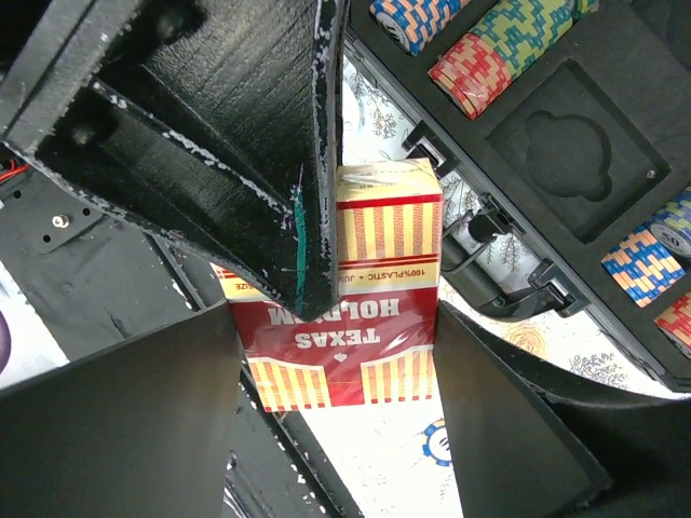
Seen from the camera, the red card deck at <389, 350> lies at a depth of 14.2 cm.
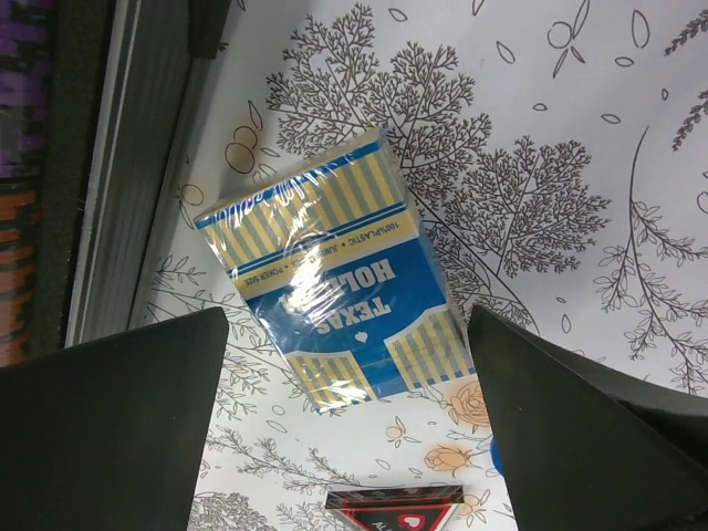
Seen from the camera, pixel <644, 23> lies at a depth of 11.8 cm.
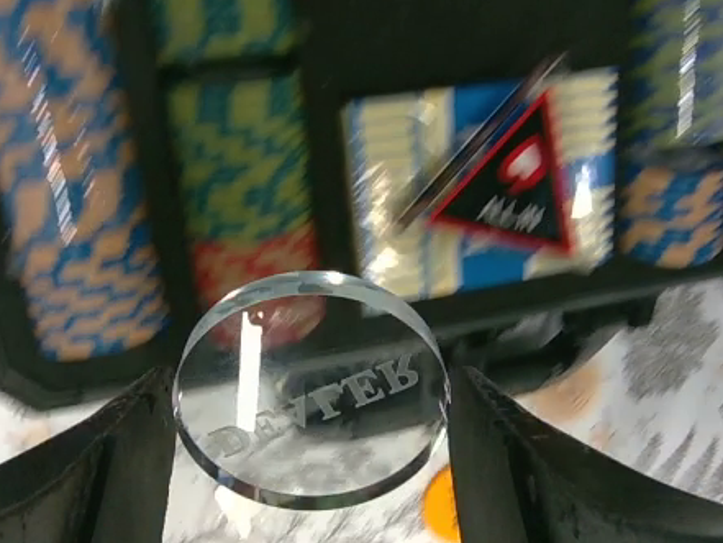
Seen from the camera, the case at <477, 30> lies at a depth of 20.8 cm.
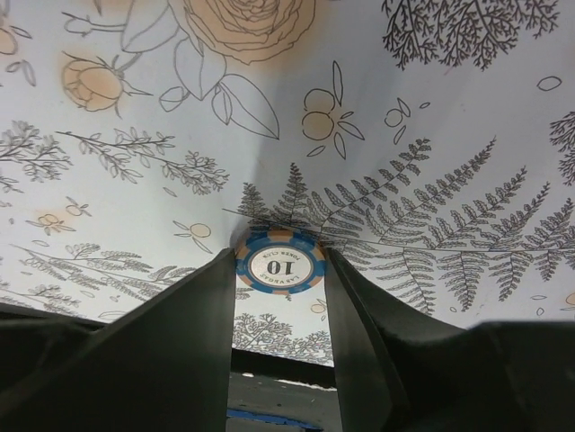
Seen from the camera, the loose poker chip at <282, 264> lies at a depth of 15.1 cm.
